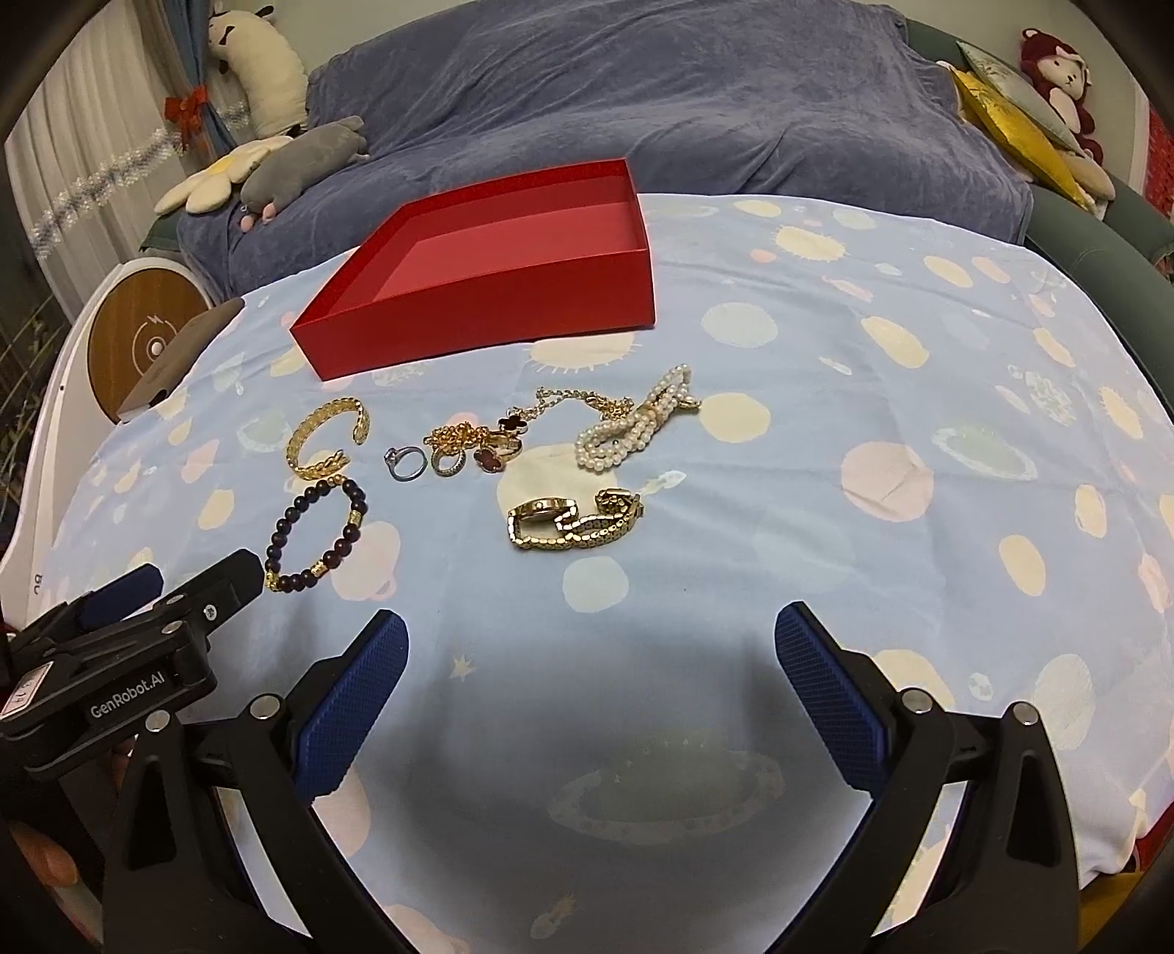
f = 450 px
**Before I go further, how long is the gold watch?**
Approx. 5.4 cm.

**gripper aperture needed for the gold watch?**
Approx. 1.9 cm.

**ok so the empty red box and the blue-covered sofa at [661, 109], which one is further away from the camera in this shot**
The blue-covered sofa.

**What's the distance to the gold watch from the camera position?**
Approx. 17.7 cm.

